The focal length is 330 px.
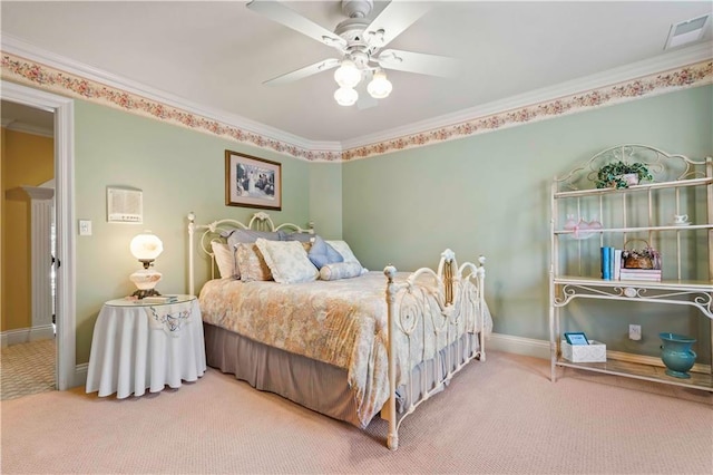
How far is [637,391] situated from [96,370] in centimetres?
391

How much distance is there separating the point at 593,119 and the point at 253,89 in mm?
3058

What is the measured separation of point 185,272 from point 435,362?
8.12 feet

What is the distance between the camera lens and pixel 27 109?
3.32m

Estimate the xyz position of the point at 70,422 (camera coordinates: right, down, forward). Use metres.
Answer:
(-1.77, 1.14, 2.05)

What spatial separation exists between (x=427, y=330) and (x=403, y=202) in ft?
7.35

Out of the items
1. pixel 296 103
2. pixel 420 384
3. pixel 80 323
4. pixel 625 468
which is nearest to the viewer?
pixel 625 468

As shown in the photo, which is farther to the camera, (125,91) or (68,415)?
(125,91)

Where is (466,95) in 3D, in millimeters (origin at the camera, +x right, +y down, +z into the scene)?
(1063, -1376, 3211)

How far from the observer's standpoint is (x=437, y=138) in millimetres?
3814

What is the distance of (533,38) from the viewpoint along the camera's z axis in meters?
2.31

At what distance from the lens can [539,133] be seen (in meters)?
3.19

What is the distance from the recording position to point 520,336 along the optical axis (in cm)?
327

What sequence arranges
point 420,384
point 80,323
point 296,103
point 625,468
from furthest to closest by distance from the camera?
point 296,103, point 80,323, point 420,384, point 625,468

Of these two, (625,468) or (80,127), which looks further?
(80,127)

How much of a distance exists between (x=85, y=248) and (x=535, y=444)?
134 inches

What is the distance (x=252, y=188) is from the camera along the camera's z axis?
12.8 feet

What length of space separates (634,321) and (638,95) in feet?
6.17

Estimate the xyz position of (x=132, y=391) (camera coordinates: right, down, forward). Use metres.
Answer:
(-1.63, 1.12, 2.40)

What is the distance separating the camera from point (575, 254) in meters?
2.99

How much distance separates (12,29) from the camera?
2.18 m

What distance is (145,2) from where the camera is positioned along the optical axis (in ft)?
6.31
